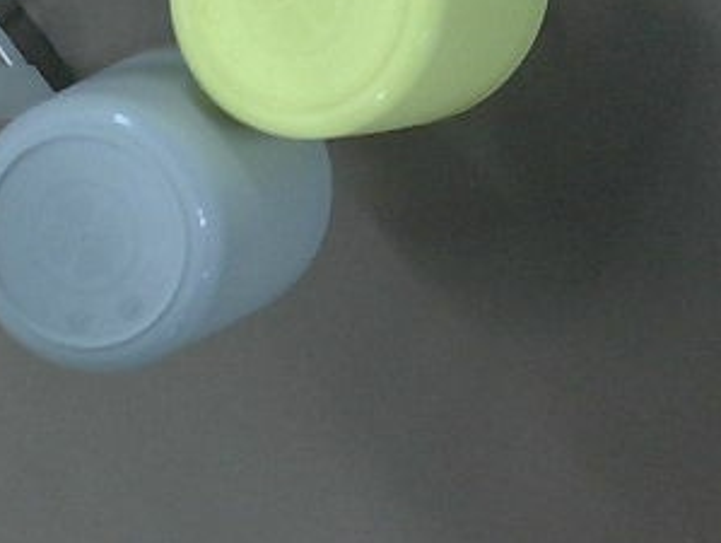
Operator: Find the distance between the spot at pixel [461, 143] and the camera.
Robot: Depth: 36.9 centimeters.
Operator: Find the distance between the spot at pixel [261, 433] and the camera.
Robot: Depth: 39.6 centimeters.
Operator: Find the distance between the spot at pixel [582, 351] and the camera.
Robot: Depth: 37.9 centimeters.
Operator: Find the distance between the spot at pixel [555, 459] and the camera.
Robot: Depth: 38.7 centimeters.
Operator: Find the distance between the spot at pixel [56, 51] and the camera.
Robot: Depth: 37.7 centimeters.
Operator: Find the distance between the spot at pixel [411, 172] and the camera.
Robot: Depth: 37.3 centimeters.
